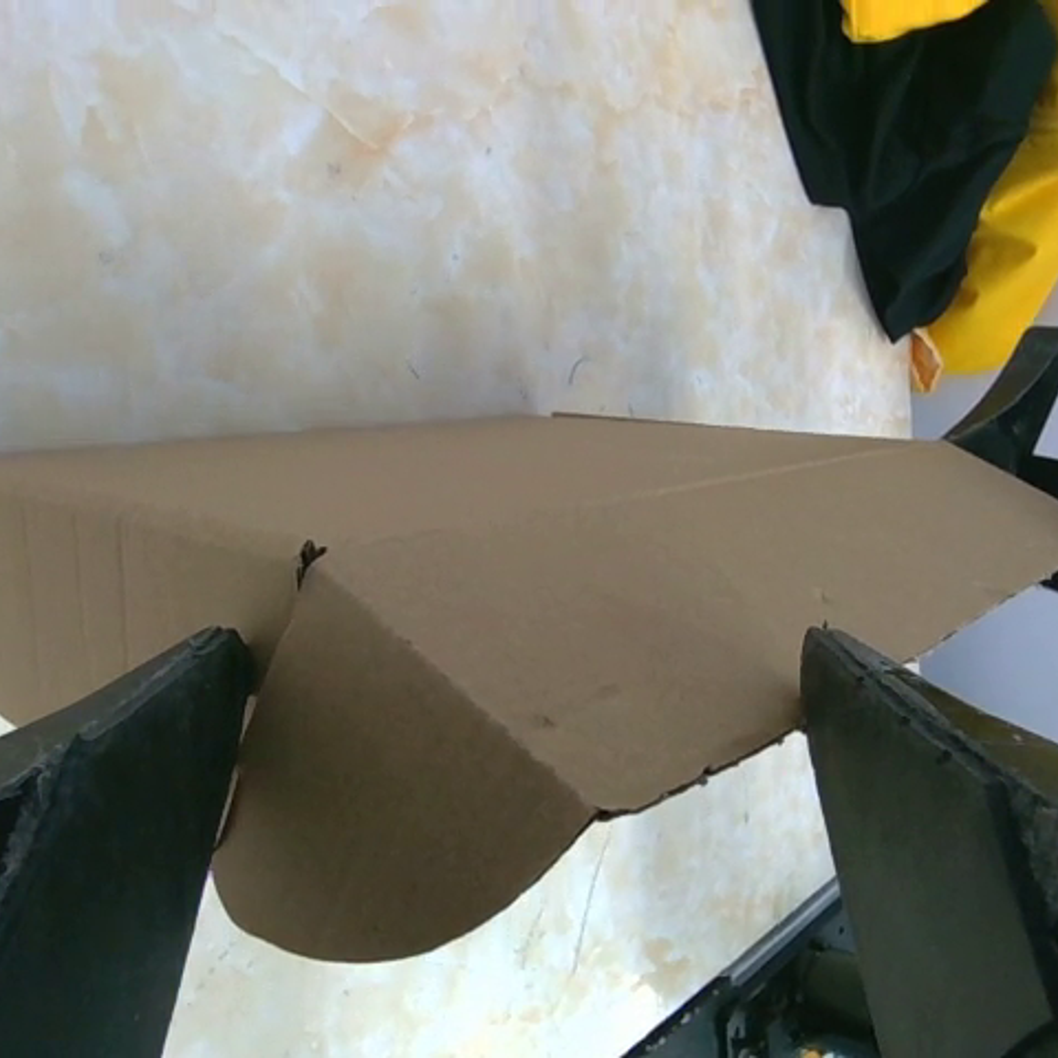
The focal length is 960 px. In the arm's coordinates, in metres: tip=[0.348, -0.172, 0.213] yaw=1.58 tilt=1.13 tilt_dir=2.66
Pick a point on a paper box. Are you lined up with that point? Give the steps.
Paper box: at (521, 594)
Where the gripper would land if it went straight down: (520, 652)
Offset right in the image ≈ -0.005 m
Offset up in the image ≈ 0.009 m
Image right, in the arm's axes = (cos(yaw), sin(yaw)) = (cos(1.58), sin(1.58)) = (-0.009, 1.000)
Image up, in the arm's axes = (-sin(yaw), cos(yaw)) = (-1.000, -0.009)
Move = offset right · image right + offset up · image up = -0.005 · (-0.009, 1.000) + 0.009 · (-1.000, -0.009) = (-0.009, -0.005) m
Target = tip + move = (0.348, -0.172) + (-0.009, -0.005) = (0.339, -0.177) m
Length of the move = √((-0.009)² + (-0.005)²) = 0.010 m
Lined up (within 0.02 m)? 0.010 < 0.02, so yes
